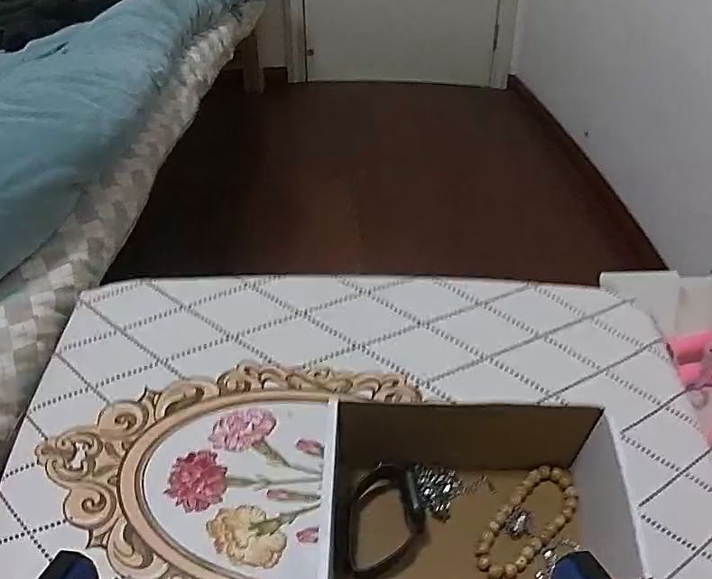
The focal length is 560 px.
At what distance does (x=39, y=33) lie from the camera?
1.16 m

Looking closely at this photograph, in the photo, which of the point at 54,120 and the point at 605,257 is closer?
the point at 54,120

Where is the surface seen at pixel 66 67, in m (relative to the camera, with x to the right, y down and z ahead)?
(-0.384, -0.325, 0.647)

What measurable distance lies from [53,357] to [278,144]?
56.85 inches

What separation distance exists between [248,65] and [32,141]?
1757mm

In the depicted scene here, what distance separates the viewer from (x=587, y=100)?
1.61 meters

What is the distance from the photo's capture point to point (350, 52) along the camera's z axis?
2.20 m

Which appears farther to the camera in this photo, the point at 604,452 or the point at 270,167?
the point at 270,167

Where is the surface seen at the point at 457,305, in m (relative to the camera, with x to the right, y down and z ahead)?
(0.093, 0.013, 0.501)

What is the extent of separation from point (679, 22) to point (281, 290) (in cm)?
118.9

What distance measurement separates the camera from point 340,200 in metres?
1.50

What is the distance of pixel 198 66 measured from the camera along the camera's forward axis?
1.12 m

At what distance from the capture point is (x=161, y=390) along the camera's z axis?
1.361 feet

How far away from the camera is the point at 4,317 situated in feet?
1.50

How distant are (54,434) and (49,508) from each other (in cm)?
6.6

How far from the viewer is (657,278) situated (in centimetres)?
92.6

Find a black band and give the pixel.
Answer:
(378, 524)

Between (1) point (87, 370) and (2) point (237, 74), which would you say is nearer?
(1) point (87, 370)

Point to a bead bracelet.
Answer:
[530,522]
